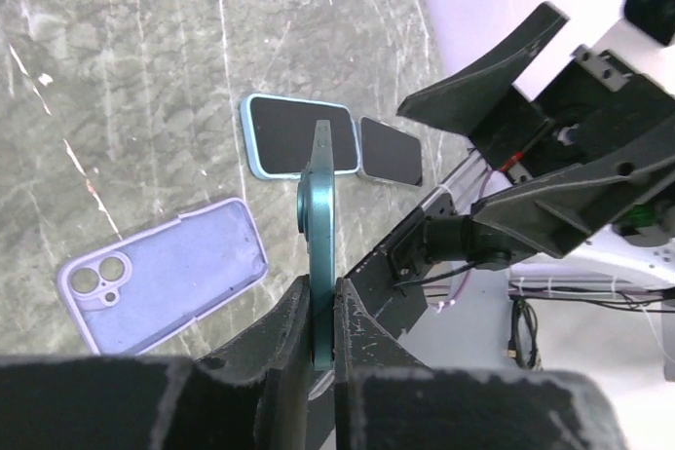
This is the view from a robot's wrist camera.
Could you tell me the width of the lilac case, in mm? No need to be exact. Number only.
76
Which of the lilac case and the phone near (392,148) is at the front, depth-wise?
lilac case
Please, the length of the lilac case, in mm? No need to be exact. Number only.
152
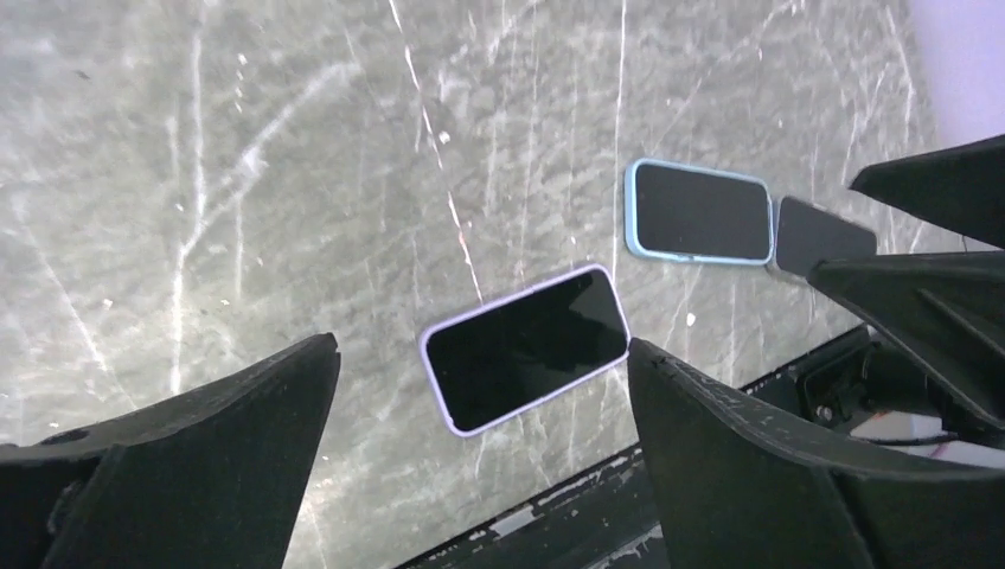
Could you tell me the width of the phone near (518,350), in mm? No need to be exact. Number only.
76
Which of the light blue case near (682,257) and the phone near (518,350) is at the front, depth-wise?
phone
